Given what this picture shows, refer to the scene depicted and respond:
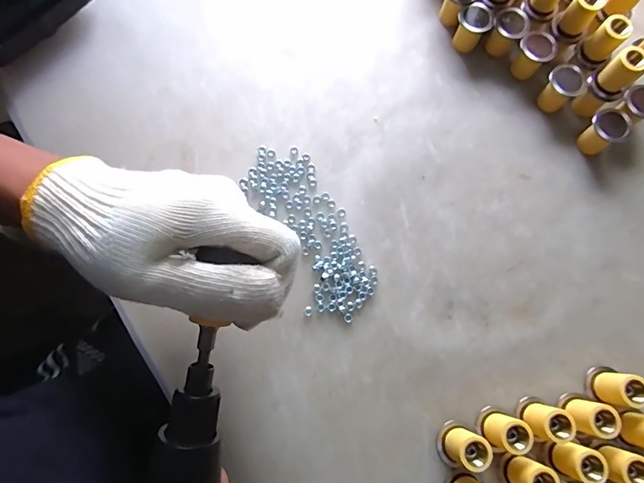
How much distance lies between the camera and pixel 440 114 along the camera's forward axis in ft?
1.215

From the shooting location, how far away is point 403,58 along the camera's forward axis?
0.384 m

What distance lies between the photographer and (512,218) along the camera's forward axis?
1.140 ft

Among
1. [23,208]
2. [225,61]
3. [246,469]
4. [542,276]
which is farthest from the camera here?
[225,61]

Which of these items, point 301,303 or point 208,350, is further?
point 301,303

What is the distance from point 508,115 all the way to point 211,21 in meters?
0.285

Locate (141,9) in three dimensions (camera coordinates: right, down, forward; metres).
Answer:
(-0.167, -0.215, 0.382)

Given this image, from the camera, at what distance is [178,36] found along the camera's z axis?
0.371 metres

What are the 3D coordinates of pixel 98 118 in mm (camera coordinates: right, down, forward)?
(-192, -106, 354)

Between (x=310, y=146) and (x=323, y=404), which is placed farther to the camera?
(x=310, y=146)

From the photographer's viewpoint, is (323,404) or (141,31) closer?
(323,404)

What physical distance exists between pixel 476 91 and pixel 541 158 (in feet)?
0.276

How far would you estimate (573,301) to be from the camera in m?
0.332

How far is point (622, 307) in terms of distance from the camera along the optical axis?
1.086 feet

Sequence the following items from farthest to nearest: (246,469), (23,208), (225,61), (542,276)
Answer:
(225,61), (542,276), (246,469), (23,208)

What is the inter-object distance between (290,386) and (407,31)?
0.335m

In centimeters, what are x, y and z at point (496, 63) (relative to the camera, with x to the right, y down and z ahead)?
(16.4, -16.7, 38.7)

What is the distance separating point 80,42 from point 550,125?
0.432m

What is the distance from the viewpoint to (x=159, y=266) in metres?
0.187

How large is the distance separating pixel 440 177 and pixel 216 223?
0.228 metres

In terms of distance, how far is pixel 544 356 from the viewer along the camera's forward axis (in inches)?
12.59

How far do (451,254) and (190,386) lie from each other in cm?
22.3

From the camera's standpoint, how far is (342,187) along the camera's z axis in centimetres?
34.5
